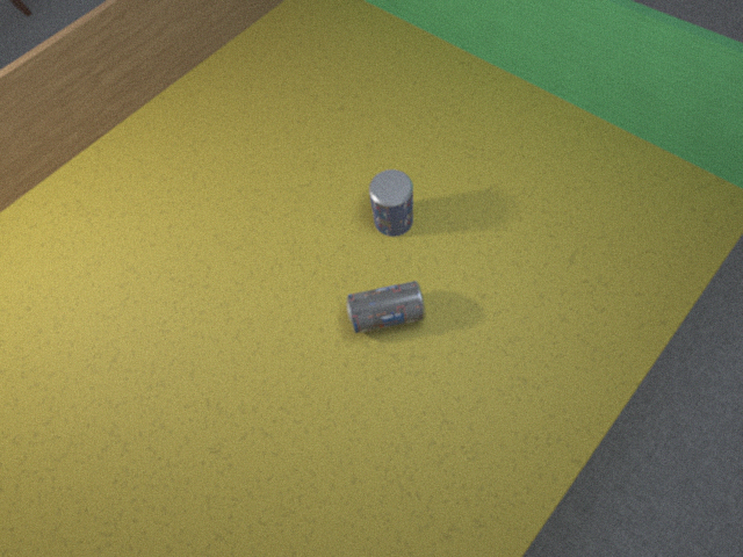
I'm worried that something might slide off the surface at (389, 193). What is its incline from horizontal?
0°
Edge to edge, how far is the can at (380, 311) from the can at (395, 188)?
11.0 centimeters
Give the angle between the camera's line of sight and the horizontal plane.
66°
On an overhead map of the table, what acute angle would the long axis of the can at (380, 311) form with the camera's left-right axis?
10°
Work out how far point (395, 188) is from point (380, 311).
20.6 centimeters
